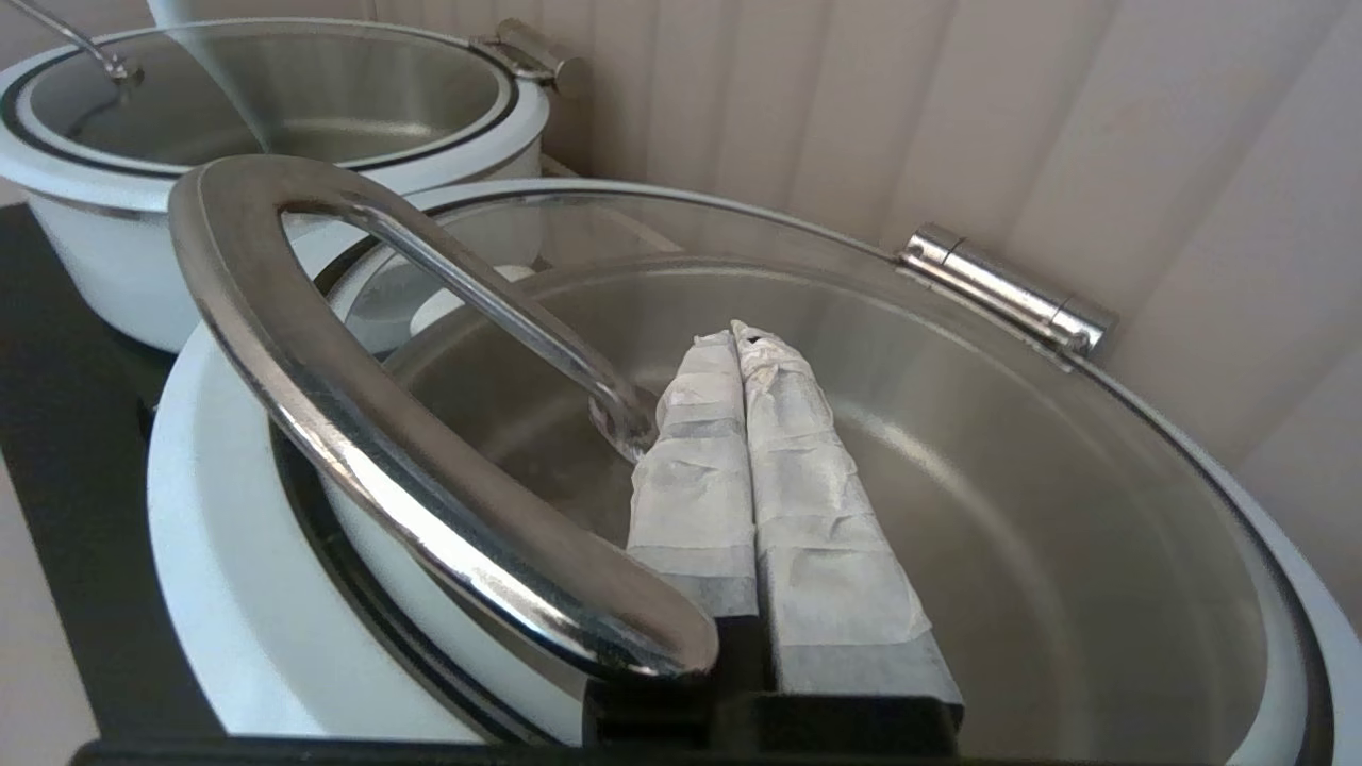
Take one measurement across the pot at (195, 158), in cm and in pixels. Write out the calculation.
Actual span ≈ 29.6 cm
Endpoints: (46, 232), (444, 37)
Apparent span = √((444 - 46)² + (232 - 37)²) = 443 px
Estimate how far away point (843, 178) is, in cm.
43.6
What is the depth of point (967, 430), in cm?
31.4
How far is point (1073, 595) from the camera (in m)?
0.252
